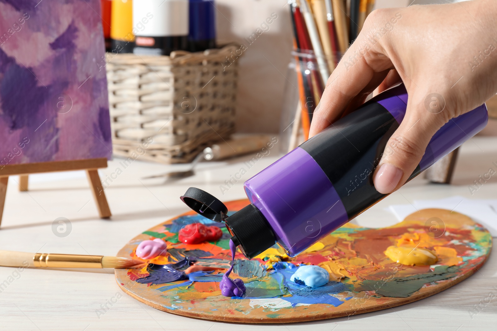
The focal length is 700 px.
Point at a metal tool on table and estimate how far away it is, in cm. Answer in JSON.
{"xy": [221, 153], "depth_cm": 72.2}
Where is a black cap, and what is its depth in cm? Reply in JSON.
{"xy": [236, 223], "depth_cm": 45.3}
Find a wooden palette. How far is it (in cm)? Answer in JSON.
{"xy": [333, 253], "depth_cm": 50.7}
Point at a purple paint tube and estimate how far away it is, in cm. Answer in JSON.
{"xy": [327, 176], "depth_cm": 45.2}
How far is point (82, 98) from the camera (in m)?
0.562
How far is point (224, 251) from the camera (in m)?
0.516
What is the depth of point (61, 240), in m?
0.533
